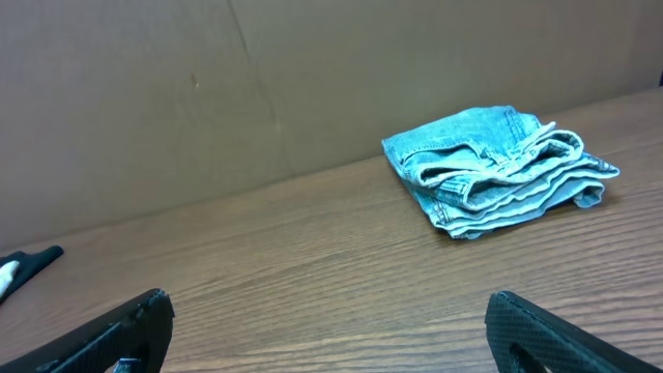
Input: The denim at (x=474, y=151) is how far from the camera? Tell me briefly.
Output: Estimated at 44.4 cm.
Input: Test item: indicate whether the denim at (x=474, y=151) is located left or right of the gripper. Tell me briefly.
Output: Going by the photo, right.
